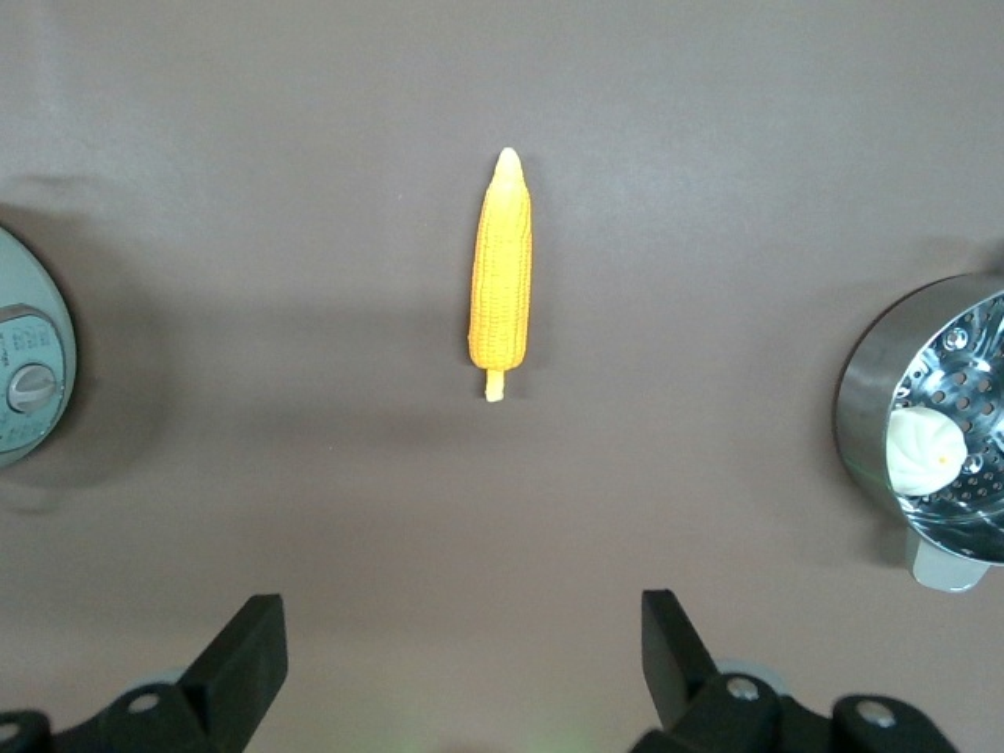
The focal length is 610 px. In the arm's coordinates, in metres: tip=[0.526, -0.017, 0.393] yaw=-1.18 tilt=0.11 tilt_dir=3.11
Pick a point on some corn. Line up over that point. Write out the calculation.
Corn: at (504, 250)
Spot straight below the gripper: (508, 358)
Error right in the picture ≈ -0.002 m
Error up in the picture ≈ 0.089 m
Picture right, in the arm's axes = (cos(yaw), sin(yaw)) = (cos(-1.18), sin(-1.18)) = (0.381, -0.925)
Picture up, in the arm's axes = (-sin(yaw), cos(yaw)) = (0.925, 0.381)
Move = error right × picture right + error up × picture up = -0.002 × (0.381, -0.925) + 0.089 × (0.925, 0.381) = (0.082, 0.036) m
Goal = tip + move = (0.526, -0.017) + (0.082, 0.036) = (0.608, 0.019) m
Length of the move = √(0.082² + 0.036²) = 0.090 m
Lined up before moving (within 0.02 m)? 0.090 ≥ 0.02, so no
